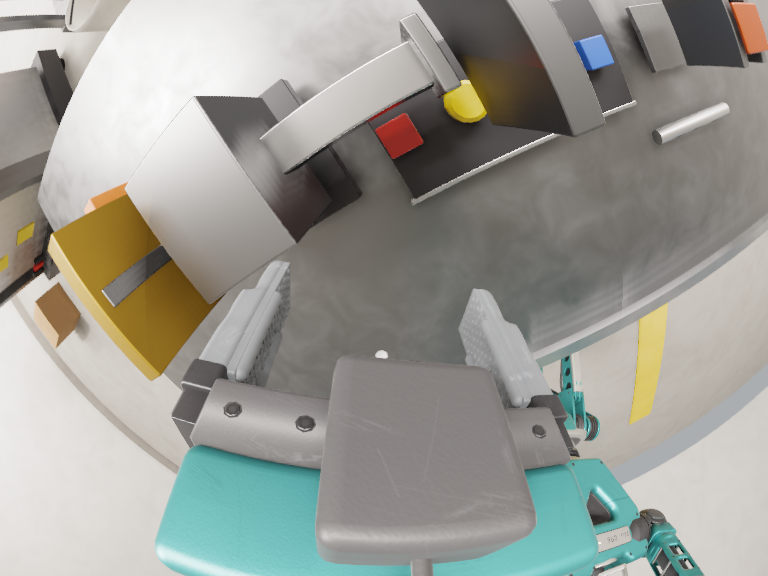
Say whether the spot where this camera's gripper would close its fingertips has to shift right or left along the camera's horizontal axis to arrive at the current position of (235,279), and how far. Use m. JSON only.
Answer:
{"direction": "left", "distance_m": 0.103}

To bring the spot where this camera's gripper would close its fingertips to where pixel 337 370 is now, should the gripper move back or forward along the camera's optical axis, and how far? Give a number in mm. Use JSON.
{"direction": "back", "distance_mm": 106}

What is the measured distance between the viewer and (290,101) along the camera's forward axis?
0.246m

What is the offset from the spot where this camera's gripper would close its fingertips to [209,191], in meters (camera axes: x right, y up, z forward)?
(-0.109, 0.067, 0.006)

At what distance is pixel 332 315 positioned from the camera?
0.417 m

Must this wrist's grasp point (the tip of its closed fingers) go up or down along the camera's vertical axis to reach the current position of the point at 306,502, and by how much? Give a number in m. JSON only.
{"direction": "down", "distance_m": 0.035}

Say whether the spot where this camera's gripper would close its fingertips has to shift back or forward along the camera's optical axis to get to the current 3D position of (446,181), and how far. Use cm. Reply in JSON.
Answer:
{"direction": "forward", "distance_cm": 12.4}

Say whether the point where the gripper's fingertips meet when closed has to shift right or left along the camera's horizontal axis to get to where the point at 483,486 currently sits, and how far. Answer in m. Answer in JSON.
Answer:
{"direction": "right", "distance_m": 0.016}

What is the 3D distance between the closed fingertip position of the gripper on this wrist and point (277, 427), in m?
0.104

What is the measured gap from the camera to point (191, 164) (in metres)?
0.155

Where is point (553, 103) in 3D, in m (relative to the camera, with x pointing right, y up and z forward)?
(0.067, 0.073, 0.092)

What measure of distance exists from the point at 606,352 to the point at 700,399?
7.402 feet

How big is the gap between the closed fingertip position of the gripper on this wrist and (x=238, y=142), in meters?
0.132

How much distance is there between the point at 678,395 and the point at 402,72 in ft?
11.389

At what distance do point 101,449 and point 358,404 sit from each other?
5.148m

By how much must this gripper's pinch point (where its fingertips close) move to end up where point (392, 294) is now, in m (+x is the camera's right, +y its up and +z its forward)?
(0.013, -0.003, 0.233)

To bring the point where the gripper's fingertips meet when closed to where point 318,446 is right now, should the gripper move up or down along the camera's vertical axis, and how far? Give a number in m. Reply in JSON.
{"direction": "down", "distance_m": 0.029}

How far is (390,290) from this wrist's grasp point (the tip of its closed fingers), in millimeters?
230

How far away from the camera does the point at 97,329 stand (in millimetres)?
1892

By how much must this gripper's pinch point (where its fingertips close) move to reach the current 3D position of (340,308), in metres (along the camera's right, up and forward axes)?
(-0.057, -0.023, 0.251)
